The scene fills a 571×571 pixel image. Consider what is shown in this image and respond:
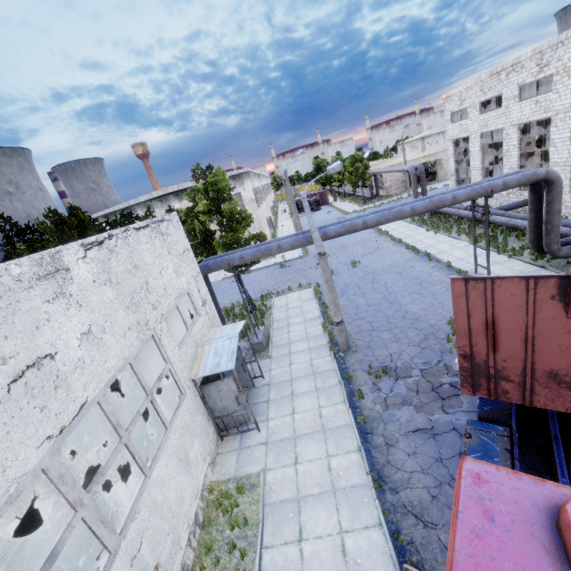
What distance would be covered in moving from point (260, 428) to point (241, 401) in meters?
1.25

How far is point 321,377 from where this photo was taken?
39.7 ft

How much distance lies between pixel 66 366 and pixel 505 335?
760 centimetres

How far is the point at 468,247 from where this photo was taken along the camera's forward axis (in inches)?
804

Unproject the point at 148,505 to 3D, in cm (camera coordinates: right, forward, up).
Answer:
(-298, 621, -478)

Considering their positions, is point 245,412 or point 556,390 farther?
point 245,412

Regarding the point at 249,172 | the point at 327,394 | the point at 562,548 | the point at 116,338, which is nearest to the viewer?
the point at 562,548

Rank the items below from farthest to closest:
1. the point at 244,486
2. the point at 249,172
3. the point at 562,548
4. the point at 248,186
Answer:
the point at 249,172
the point at 248,186
the point at 244,486
the point at 562,548

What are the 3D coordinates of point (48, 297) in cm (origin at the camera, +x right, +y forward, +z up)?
(-429, 517, -22)

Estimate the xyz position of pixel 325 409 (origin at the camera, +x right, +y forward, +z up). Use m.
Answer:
(1.45, 10.44, -4.55)

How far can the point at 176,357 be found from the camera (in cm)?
897

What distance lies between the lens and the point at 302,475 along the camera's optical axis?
331 inches

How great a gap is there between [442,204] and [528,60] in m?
17.1

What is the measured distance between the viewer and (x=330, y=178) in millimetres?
68625

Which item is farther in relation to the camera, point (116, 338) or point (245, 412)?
point (245, 412)

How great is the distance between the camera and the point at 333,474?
820cm

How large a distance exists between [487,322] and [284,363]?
33.3 feet

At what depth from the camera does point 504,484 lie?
11.9 ft

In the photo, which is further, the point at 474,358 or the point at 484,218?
the point at 484,218

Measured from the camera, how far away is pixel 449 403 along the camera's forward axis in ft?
30.3

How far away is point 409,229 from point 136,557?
2974 cm

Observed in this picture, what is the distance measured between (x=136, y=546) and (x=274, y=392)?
6952 millimetres

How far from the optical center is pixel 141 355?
14312 millimetres
